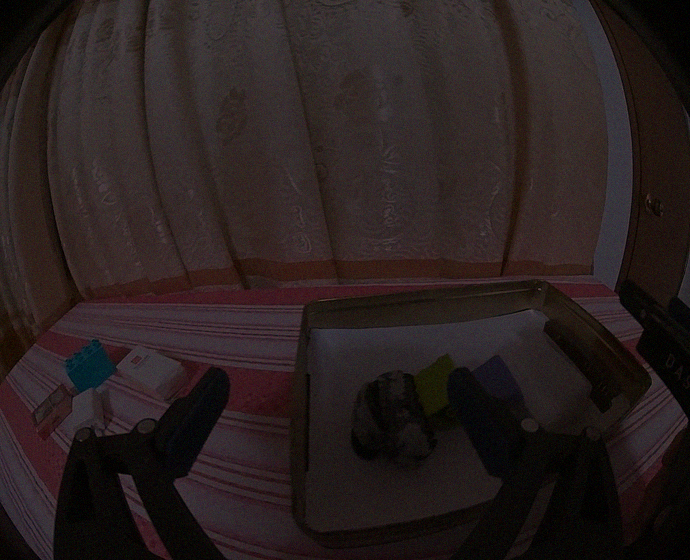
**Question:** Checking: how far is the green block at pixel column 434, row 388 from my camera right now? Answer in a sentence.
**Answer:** From the viewpoint of this photo, the green block at pixel column 434, row 388 is 16.0 centimeters away.

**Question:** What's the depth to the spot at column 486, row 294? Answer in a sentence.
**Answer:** In camera coordinates, the spot at column 486, row 294 has a depth of 26.0 centimeters.

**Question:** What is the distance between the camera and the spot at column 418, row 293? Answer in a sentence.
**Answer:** The camera depth at the spot at column 418, row 293 is 25.6 centimeters.

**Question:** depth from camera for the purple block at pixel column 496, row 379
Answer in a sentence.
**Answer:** The distance between the lens and the purple block at pixel column 496, row 379 is 15.7 centimeters.

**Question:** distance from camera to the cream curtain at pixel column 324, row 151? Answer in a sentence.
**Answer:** The distance from the camera to the cream curtain at pixel column 324, row 151 is 31.1 centimeters.

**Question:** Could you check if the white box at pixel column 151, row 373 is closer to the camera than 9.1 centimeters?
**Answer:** No.

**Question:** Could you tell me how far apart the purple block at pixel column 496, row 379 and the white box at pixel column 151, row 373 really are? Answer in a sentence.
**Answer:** The distance separating the purple block at pixel column 496, row 379 and the white box at pixel column 151, row 373 is roughly 29.3 centimeters.

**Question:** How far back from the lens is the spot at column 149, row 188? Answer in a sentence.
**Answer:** From the lens, the spot at column 149, row 188 is about 30.0 centimeters away.

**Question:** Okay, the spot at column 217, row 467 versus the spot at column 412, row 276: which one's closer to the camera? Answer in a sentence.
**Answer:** Comparing how far the spot at column 217, row 467 and the spot at column 412, row 276 are from the camera, the nearer is the spot at column 217, row 467.

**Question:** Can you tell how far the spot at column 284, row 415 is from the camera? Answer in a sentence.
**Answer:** From where the picture was taken, the spot at column 284, row 415 is about 19.2 centimeters away.

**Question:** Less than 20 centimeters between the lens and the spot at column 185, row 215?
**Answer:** No.

